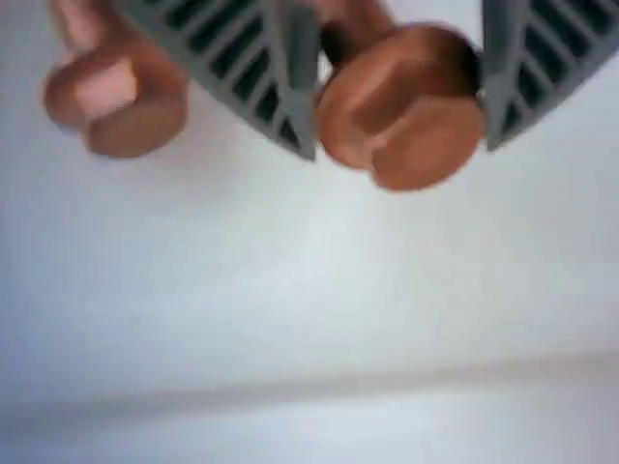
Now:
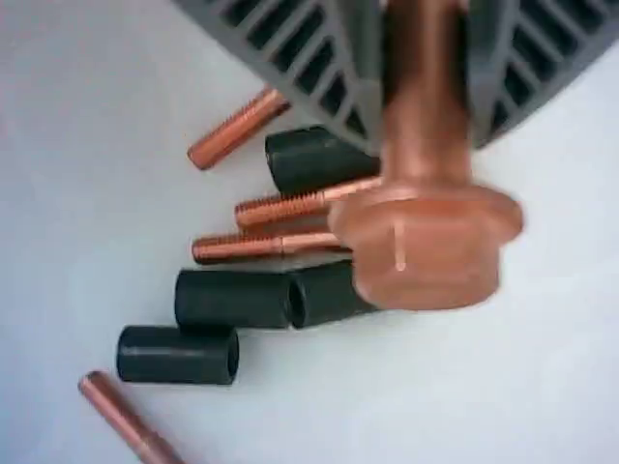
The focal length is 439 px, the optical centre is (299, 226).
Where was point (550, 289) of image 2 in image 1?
out of view
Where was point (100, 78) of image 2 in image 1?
out of view
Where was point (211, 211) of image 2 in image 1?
out of view
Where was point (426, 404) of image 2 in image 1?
out of view
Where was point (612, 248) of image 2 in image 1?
out of view
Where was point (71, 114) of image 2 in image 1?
out of view
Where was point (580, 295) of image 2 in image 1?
out of view
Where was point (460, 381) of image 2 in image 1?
out of view
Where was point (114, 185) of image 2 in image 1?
out of view
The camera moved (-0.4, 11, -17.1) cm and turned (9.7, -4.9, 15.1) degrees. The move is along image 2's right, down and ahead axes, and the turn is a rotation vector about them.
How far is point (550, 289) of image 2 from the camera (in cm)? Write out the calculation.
Same point in image 1: out of view, so can't triangulate
Depth by eye: about 30.1 cm
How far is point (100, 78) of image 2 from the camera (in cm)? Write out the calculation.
Same point in image 1: out of view, so can't triangulate
Depth by eye: about 28.1 cm
